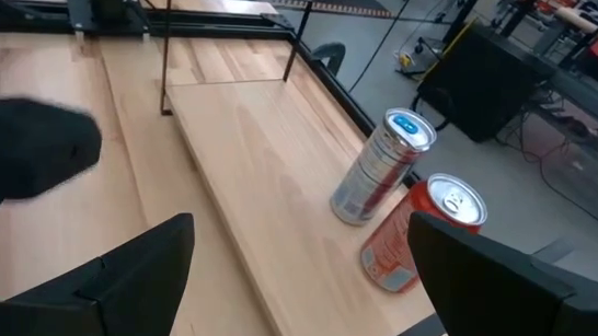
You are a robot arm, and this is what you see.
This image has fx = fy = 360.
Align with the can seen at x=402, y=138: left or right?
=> Right
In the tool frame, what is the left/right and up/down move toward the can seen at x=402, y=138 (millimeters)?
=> Right: 107 millimeters and down: 35 millimeters
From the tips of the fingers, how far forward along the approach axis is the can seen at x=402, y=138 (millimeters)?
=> ~214 millimeters
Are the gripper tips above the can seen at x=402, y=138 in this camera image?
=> No
